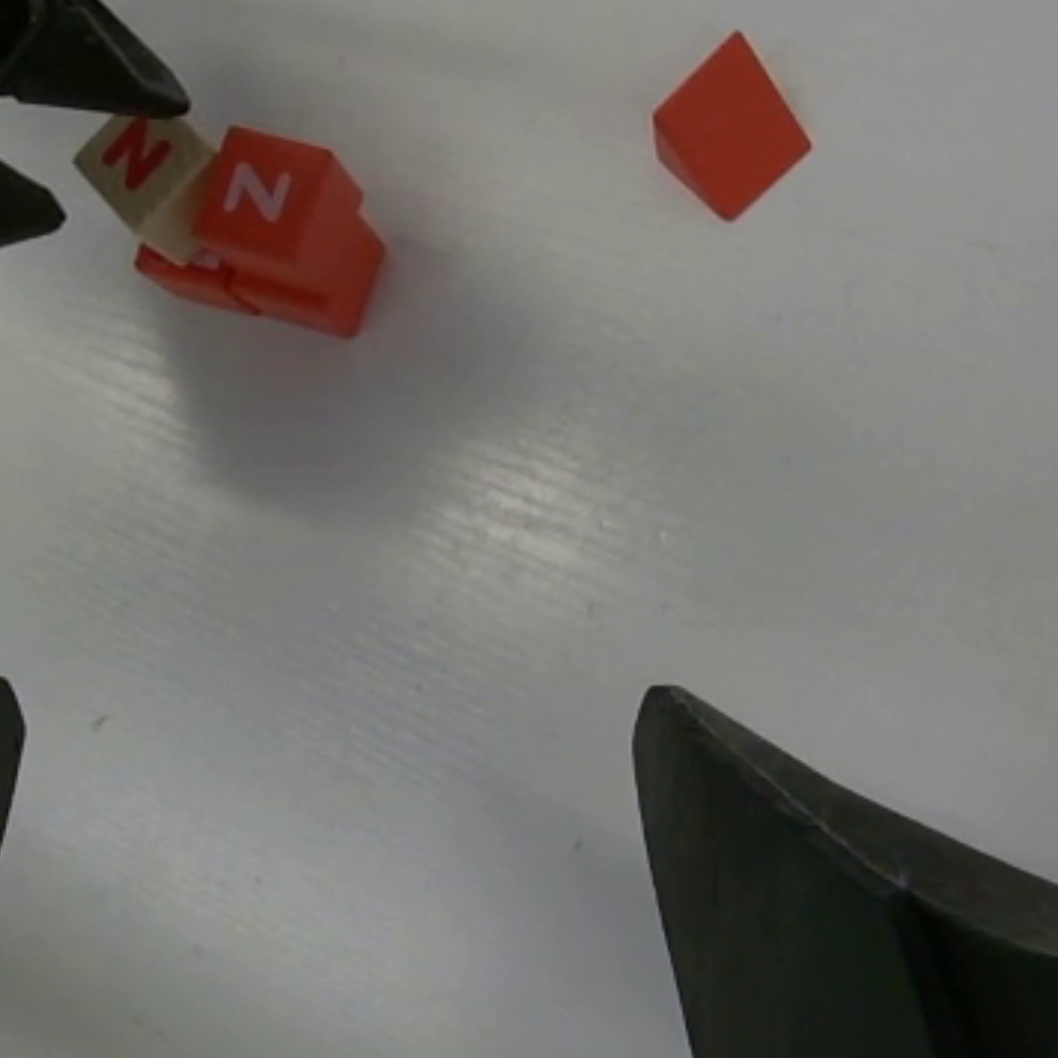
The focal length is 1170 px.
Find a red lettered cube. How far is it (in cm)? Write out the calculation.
Location: (275, 213)
Opposite edges: (206, 190), (352, 230)
Span in pixels = √((352 - 206)² + (230 - 190)²) = 151 px
Real span ≈ 3.8 cm
Depth = focal length · real span / span in pixels = 1170 · 3.8 / 151 = 29.4 cm
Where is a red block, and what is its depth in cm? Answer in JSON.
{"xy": [204, 284], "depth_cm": 32.3}
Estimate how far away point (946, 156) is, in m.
0.296
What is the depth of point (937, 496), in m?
0.291
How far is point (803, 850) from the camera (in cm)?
9.2
